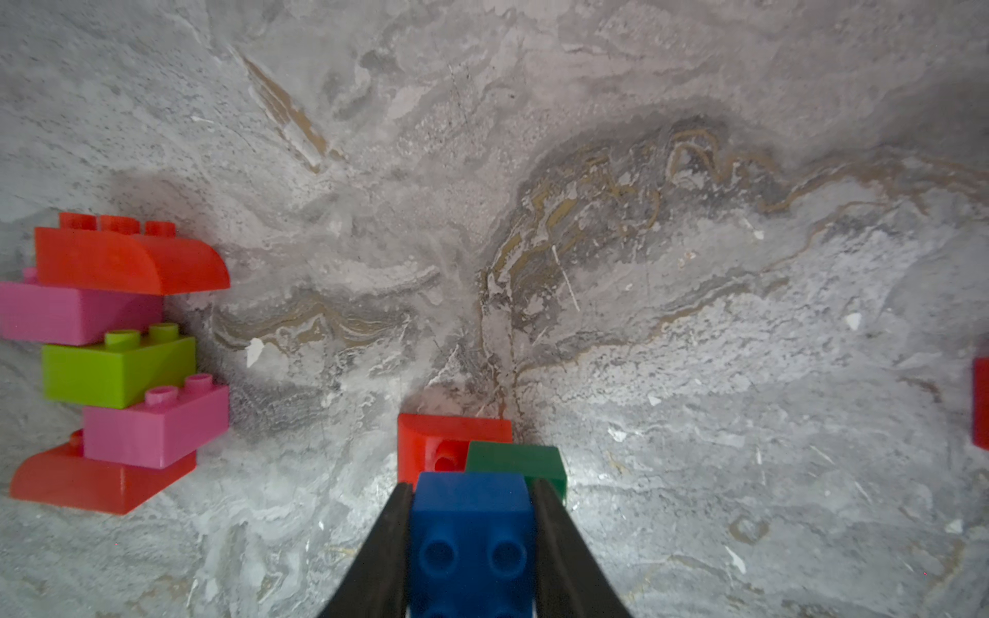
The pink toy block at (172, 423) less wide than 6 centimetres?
Yes.
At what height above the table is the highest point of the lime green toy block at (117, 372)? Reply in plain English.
Its top is 3.3 centimetres up.
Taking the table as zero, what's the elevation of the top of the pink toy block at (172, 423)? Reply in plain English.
It reaches 3.2 centimetres.
